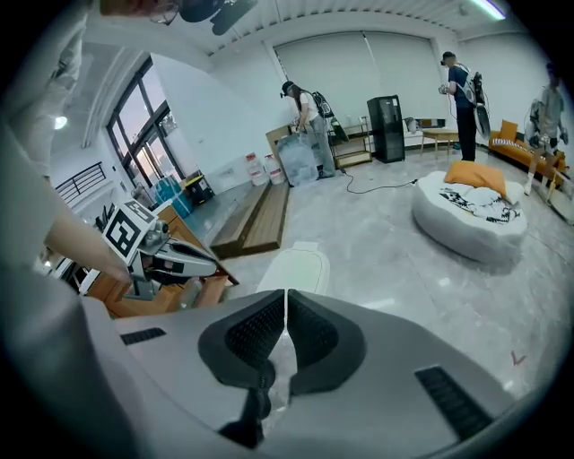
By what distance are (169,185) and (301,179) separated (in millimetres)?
2567

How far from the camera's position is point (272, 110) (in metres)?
2.013

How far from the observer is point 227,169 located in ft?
8.580

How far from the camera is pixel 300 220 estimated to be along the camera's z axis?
1.417 m

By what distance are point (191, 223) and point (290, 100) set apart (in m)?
2.741

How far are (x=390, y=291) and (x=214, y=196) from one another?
331.7 centimetres

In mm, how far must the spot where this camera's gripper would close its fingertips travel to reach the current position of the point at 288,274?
357

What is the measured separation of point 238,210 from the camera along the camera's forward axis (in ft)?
5.727

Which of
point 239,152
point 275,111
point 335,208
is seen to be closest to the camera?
point 335,208

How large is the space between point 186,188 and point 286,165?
2326 mm

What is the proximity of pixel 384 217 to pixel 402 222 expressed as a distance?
0.158 metres

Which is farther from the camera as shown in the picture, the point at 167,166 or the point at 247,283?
the point at 167,166

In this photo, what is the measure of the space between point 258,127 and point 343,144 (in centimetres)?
163.6

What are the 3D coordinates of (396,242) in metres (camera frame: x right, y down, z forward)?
(0.765, 0.105, 0.791)

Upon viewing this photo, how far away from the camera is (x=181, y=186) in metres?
2.678

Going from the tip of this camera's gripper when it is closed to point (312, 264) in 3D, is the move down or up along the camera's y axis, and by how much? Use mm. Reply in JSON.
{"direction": "down", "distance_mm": 73}

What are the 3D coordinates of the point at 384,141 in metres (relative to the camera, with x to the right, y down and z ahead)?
(1.563, -1.384, 1.684)

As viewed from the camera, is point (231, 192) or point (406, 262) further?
point (231, 192)

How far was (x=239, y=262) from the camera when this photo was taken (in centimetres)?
123.2

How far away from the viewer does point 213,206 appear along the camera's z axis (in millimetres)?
2244

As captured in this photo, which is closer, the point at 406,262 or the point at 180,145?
the point at 406,262

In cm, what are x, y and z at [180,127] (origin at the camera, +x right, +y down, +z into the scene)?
(-235.2, -221.7, 214.8)

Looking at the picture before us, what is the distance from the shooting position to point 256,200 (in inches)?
71.33

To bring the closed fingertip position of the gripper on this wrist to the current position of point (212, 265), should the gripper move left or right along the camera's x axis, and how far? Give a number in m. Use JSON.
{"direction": "left", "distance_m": 0.125}

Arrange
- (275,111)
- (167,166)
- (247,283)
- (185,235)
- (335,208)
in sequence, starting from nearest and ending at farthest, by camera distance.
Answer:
(185,235), (247,283), (335,208), (275,111), (167,166)

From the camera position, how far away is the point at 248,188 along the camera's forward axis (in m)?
2.339

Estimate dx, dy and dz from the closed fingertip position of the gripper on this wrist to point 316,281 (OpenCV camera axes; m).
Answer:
(0.096, 0.109, 0.284)
